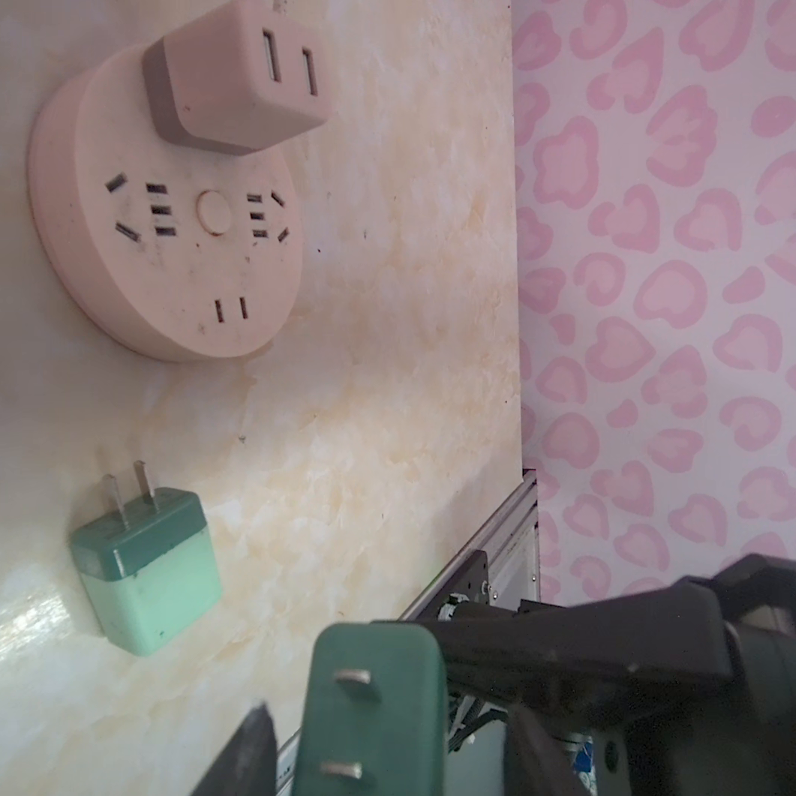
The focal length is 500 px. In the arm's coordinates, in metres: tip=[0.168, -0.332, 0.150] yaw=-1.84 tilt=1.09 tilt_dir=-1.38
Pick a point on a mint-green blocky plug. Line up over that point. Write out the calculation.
Mint-green blocky plug: pixel (143, 554)
Going straight down, the gripper lands at: (21, 601)
Gap right in the image ≈ 0.026 m
Gap up in the image ≈ 0.012 m
Image right, in the arm's axes = (cos(yaw), sin(yaw)) = (cos(-1.84), sin(-1.84)) = (-0.266, -0.964)
Image up, in the arm's axes = (-sin(yaw), cos(yaw)) = (0.964, -0.266)
Move = gap right × image right + gap up × image up = 0.026 × (-0.266, -0.964) + 0.012 × (0.964, -0.266) = (0.005, -0.028) m
Target = tip + move = (0.168, -0.332) + (0.005, -0.028) = (0.173, -0.360) m
Length of the move = √(0.005² + (-0.028)²) = 0.028 m
Lined up already (within 0.02 m)? 0.028 ≥ 0.02, so no
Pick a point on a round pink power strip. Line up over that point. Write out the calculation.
Round pink power strip: pixel (168, 226)
Going straight down, the gripper lands at: (21, 601)
Gap right in the image ≈ 0.035 m
Gap up in the image ≈ 0.118 m
Image right, in the arm's axes = (cos(yaw), sin(yaw)) = (cos(-1.84), sin(-1.84)) = (-0.266, -0.964)
Image up, in the arm's axes = (-sin(yaw), cos(yaw)) = (0.964, -0.266)
Move = gap right × image right + gap up × image up = 0.035 × (-0.266, -0.964) + 0.118 × (0.964, -0.266) = (0.104, -0.065) m
Target = tip + move = (0.168, -0.332) + (0.104, -0.065) = (0.272, -0.397) m
Length of the move = √(0.104² + (-0.065)²) = 0.123 m
Lined up already (within 0.02 m)? 0.123 ≥ 0.02, so no
